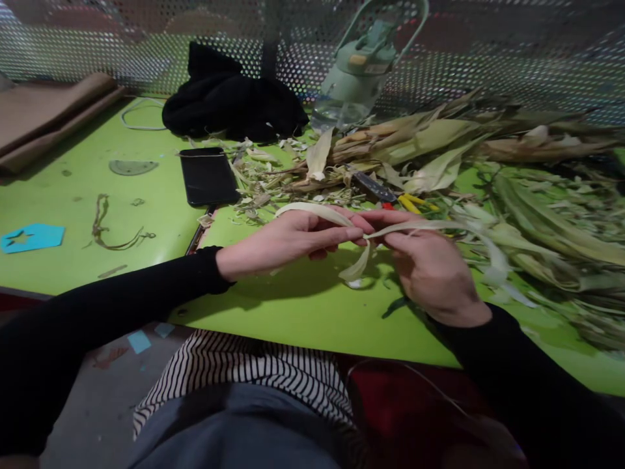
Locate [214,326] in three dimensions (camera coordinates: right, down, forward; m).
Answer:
(-0.104, 0.132, 0.204)

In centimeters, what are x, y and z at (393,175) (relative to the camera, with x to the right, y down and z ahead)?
(11.7, -12.1, 36.5)

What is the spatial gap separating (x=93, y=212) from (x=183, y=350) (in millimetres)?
419

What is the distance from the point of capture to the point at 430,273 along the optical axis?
19.0cm

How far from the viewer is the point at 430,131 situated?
0.387m

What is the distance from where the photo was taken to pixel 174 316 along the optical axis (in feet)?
0.650

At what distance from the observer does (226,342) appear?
1.395 feet

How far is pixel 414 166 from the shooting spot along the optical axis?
0.420 m

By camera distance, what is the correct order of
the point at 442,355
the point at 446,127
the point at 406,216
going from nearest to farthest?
the point at 406,216
the point at 442,355
the point at 446,127

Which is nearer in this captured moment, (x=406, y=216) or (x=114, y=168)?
(x=406, y=216)

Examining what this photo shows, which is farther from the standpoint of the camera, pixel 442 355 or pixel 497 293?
pixel 497 293

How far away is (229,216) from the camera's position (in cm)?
28.1

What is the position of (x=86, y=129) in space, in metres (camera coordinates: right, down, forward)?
(-0.439, -0.278, 0.300)

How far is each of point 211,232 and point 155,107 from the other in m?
0.459

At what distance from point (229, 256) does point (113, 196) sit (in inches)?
10.88

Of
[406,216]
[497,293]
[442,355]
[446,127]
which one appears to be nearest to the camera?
[406,216]

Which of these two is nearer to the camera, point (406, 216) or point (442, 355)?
point (406, 216)

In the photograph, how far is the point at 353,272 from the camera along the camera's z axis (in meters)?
0.228

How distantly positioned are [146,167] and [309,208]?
12.68 inches

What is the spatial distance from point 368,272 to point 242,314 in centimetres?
17.0

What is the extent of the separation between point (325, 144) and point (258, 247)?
274mm

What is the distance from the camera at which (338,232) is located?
0.199 m

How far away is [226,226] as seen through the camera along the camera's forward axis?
27.4 centimetres
